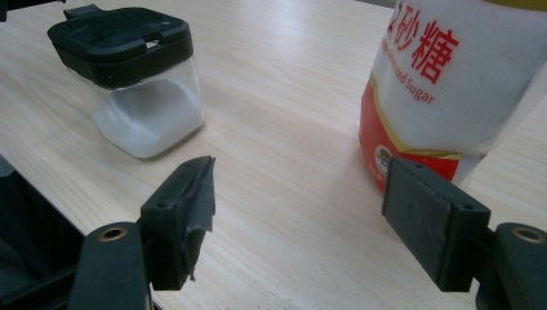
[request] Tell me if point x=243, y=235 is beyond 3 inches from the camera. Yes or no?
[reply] Yes
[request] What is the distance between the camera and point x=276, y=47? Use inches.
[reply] 14.7 inches
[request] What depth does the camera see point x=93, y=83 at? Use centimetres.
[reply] 18.5 centimetres
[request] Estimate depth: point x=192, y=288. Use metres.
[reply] 0.160 metres
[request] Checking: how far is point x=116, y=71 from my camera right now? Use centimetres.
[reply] 17.4 centimetres
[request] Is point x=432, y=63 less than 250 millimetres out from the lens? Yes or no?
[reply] Yes
